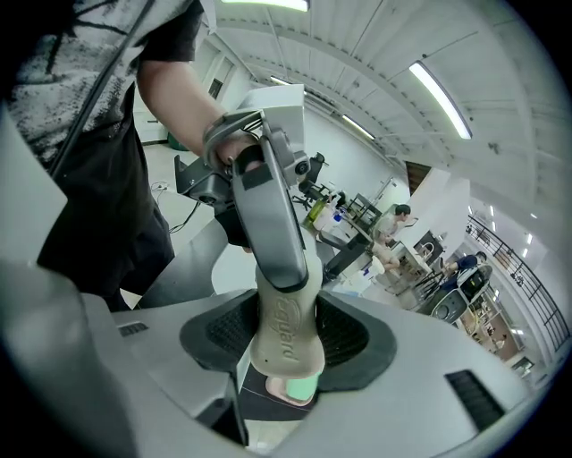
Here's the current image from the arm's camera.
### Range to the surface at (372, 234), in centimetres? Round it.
approx. 200 cm

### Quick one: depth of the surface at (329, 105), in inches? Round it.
approx. 135 in

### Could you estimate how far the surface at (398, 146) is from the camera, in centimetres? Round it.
approx. 310 cm

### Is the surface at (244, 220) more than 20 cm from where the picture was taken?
nope

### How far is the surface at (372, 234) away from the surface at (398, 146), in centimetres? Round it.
approx. 341 cm

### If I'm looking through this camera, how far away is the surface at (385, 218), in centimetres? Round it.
approx. 191 cm

